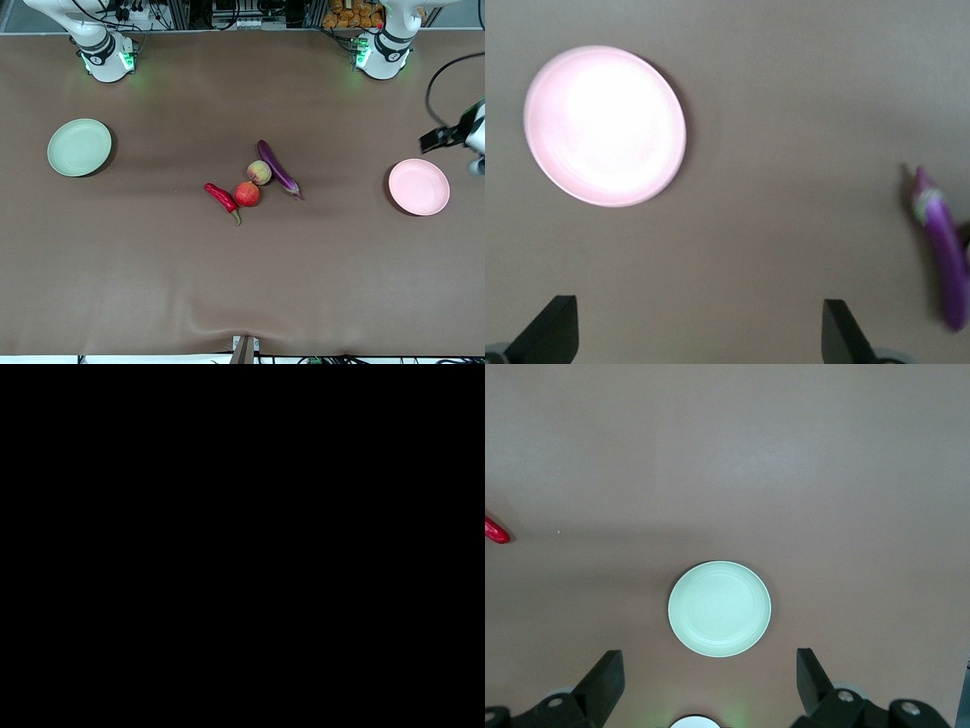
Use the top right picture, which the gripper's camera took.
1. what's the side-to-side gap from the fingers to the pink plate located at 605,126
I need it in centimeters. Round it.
Left: 14 cm
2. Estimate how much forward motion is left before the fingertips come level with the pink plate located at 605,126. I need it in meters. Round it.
Approximately 0.37 m
